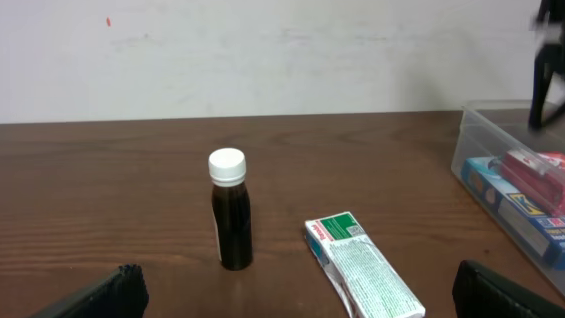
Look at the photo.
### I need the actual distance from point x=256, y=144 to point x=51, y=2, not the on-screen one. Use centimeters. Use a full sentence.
Going straight from point x=256, y=144 to point x=51, y=2 covers 37.6 cm.

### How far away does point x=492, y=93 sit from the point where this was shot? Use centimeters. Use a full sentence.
From where the picture was taken, point x=492, y=93 is about 63.2 cm away.

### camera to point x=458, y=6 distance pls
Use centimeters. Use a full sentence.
Measured from the camera, point x=458, y=6 is 54.3 cm away.

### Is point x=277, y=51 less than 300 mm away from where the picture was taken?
No.

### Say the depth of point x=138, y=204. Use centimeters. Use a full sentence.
Looking through the camera, point x=138, y=204 is about 39.3 cm away.

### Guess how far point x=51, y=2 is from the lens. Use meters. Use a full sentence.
Point x=51, y=2 appears at a camera distance of 0.501 m.

